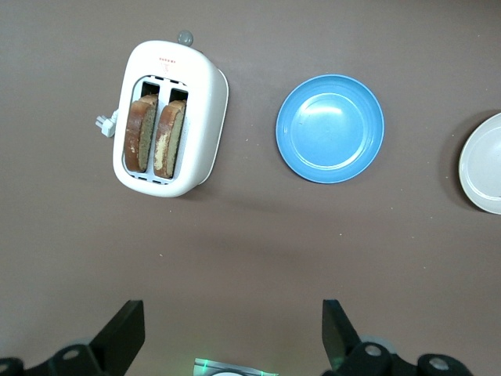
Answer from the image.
To move the toaster at <169, 70> farther from the middle of the picture, which way would it have to go, right or left? Answer in JSON.
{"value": "left"}
In a vertically flipped version of this photo, is the toaster at <169, 70> on the left or right? Answer in JSON.
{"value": "left"}
Where would you grab the slice at <142, 113>, its right or left side, to pull it out toward the nearest side edge of the image? Answer in JSON.
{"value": "left"}
